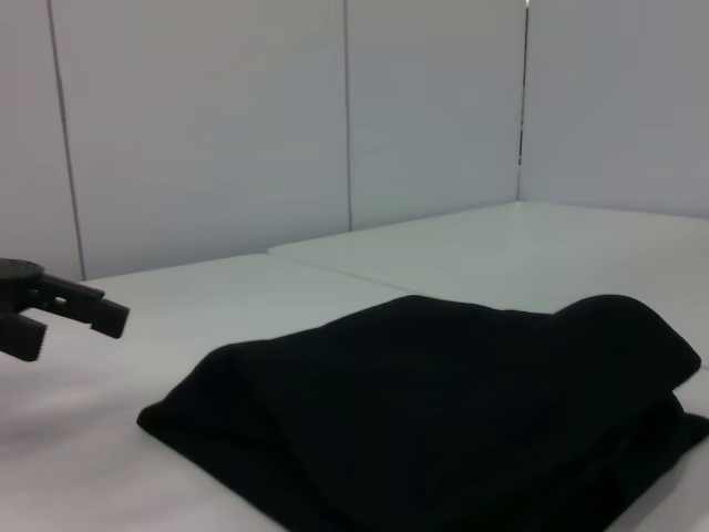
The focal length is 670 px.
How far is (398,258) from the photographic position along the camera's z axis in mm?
830

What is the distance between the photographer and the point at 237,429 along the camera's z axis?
385 millimetres

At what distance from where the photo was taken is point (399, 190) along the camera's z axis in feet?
3.524

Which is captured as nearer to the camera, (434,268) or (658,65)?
(434,268)

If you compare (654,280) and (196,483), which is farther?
(654,280)

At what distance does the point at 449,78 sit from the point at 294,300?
58.6 cm

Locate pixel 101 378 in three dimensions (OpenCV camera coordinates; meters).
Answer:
(-0.184, 0.079, 0.479)

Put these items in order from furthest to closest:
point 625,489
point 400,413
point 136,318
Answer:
point 136,318 > point 400,413 > point 625,489

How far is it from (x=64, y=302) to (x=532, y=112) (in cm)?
95.7

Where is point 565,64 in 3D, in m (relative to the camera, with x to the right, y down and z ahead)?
(0.341, -0.338, 1.127)

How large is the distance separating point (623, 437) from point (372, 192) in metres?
0.723

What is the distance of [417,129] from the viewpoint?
107.1 cm

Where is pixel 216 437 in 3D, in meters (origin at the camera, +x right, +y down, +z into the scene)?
(-0.081, 0.095, 0.378)

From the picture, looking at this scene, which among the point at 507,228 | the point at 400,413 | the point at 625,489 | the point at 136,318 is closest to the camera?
the point at 625,489

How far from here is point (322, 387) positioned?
43.2 centimetres

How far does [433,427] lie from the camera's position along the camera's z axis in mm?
377

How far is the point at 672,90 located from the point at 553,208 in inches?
10.45

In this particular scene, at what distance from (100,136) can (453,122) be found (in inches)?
22.38

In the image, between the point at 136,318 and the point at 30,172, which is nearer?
the point at 136,318

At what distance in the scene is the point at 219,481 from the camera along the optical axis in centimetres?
33.8

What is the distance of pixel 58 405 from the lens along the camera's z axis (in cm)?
43.8

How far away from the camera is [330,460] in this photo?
0.348 meters

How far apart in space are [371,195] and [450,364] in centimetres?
60.8
